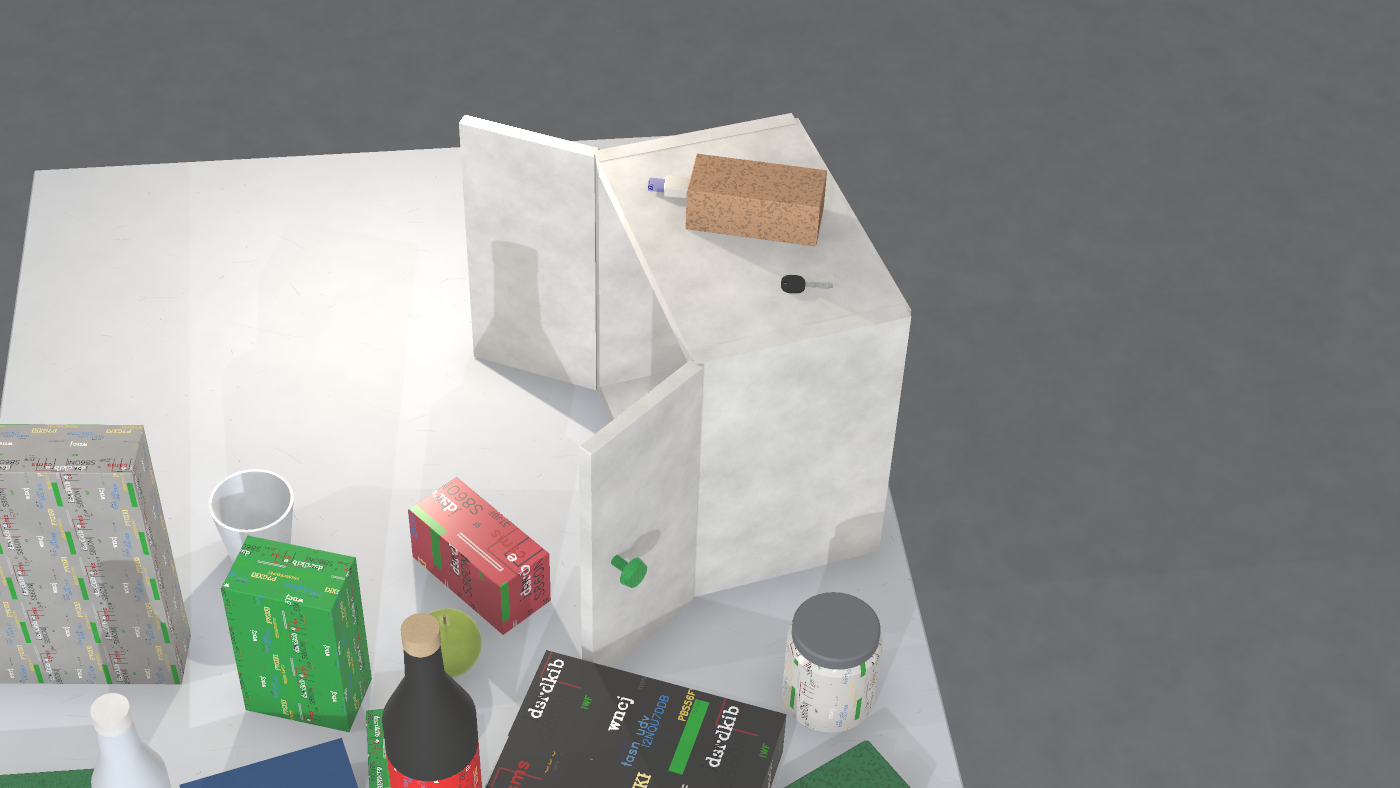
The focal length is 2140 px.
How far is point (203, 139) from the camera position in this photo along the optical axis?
3865 millimetres

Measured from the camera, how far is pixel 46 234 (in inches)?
94.66

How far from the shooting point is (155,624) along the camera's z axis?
191.4 cm

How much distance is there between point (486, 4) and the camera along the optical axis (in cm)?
417.9

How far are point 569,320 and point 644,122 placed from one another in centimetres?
179.2

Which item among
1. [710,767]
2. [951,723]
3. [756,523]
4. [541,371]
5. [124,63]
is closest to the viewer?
[710,767]

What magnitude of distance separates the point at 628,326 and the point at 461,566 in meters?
0.326

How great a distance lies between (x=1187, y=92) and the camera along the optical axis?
4.048 m

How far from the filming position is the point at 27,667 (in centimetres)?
195.5

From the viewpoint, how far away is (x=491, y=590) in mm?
1995

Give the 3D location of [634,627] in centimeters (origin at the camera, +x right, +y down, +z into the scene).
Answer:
(-6.1, 21.7, 199.3)

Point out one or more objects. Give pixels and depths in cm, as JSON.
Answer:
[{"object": "key", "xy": [800, 284], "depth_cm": 190.9}, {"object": "cup", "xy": [252, 508], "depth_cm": 208.3}]

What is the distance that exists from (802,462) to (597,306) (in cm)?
31.2

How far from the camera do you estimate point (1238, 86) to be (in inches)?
160.08

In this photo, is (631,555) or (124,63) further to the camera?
(124,63)

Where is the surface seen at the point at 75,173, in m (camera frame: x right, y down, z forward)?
(-0.722, -0.255, 2.479)

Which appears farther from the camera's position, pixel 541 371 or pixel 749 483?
pixel 541 371

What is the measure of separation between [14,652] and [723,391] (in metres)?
0.686
